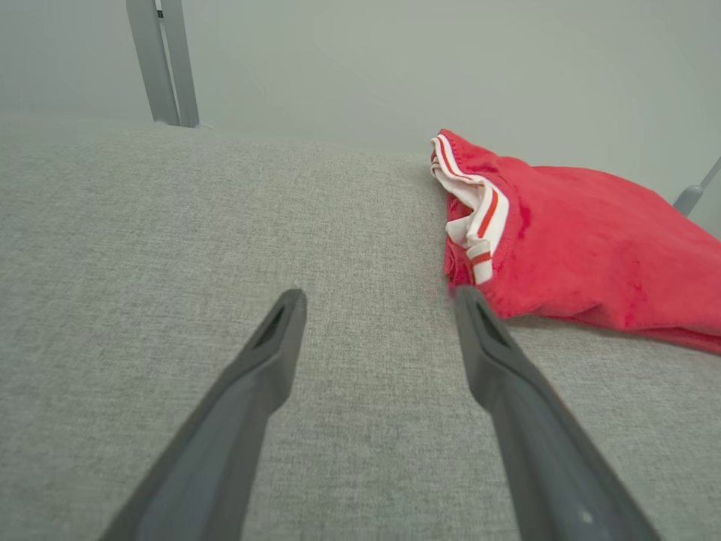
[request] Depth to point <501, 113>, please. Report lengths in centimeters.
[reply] 61.1 centimeters
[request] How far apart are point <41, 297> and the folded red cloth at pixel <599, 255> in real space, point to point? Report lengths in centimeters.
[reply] 26.0 centimeters
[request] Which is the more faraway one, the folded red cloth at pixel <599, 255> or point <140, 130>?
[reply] point <140, 130>
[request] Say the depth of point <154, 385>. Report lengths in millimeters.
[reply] 134 millimeters
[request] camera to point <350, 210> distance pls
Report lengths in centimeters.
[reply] 23.7 centimeters
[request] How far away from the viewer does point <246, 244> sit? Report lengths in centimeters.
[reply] 19.7 centimeters
